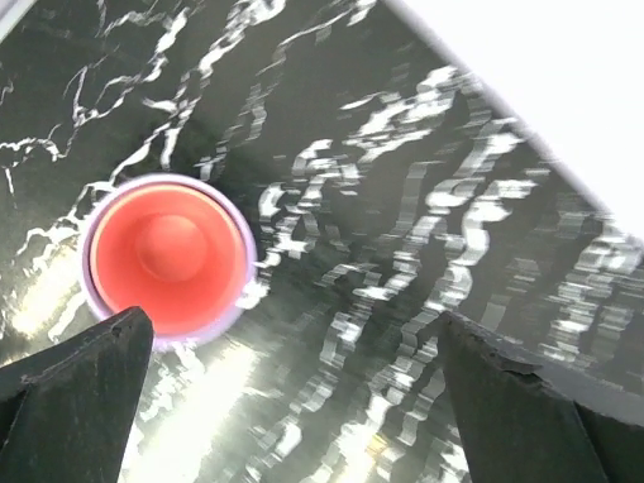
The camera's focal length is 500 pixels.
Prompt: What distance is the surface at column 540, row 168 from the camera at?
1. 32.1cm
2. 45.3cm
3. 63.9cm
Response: 2.

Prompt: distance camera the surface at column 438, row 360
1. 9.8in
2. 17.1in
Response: 2.

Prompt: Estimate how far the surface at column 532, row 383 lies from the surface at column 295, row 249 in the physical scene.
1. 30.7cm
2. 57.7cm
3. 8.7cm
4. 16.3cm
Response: 1.

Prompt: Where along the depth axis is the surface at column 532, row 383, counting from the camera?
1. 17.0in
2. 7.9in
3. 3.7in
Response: 3.

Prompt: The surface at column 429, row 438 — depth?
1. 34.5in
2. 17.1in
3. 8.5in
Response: 2.

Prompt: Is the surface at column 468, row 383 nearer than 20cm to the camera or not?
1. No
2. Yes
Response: 2.

